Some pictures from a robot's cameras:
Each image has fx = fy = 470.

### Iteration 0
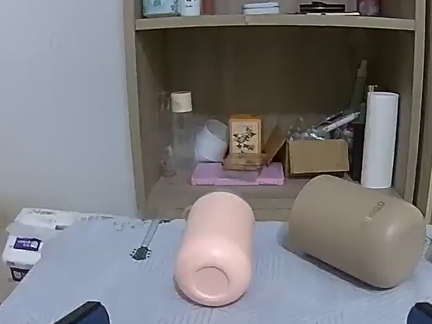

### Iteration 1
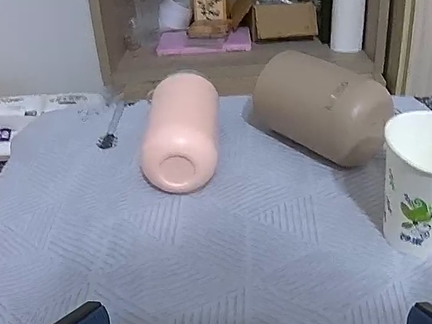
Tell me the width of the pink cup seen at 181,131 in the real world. 5.7 centimetres
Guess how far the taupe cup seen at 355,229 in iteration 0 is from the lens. 36.6 centimetres
